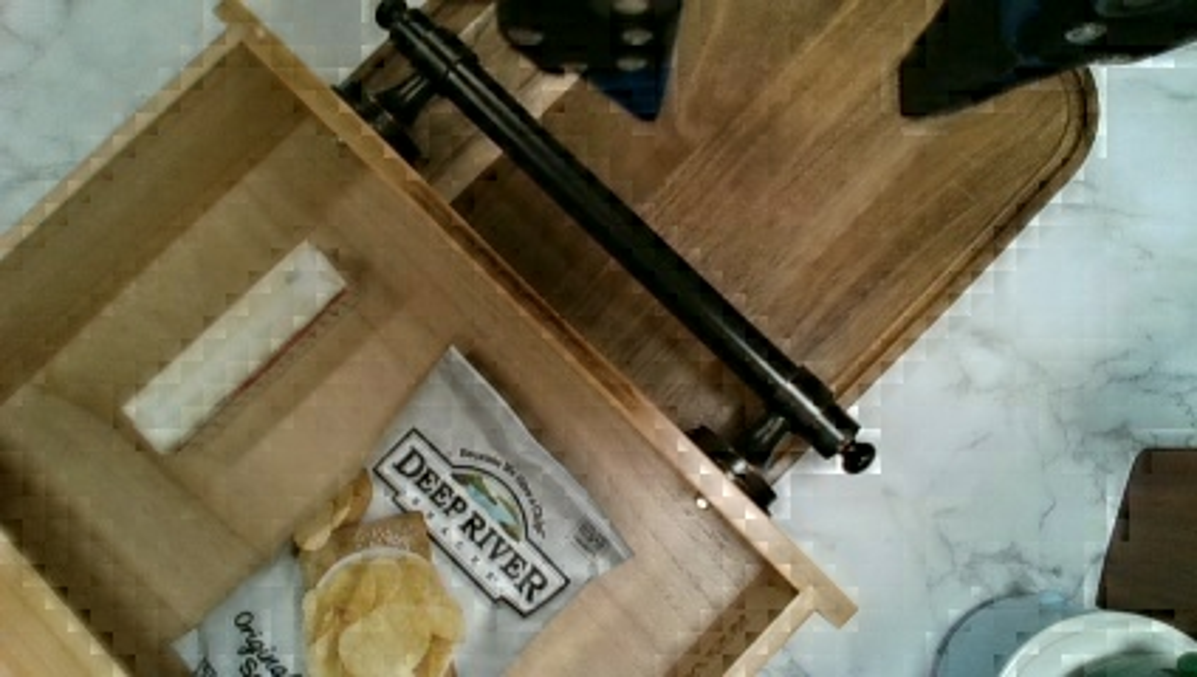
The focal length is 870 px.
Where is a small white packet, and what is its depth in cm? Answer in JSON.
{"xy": [232, 348], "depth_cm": 40.1}
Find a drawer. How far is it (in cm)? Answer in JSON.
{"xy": [167, 227], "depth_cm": 43.3}
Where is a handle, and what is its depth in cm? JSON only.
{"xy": [633, 241], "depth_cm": 38.3}
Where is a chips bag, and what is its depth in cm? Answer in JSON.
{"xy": [467, 548], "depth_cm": 38.8}
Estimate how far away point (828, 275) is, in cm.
45.0
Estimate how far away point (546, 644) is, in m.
0.41
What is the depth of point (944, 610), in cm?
44.1
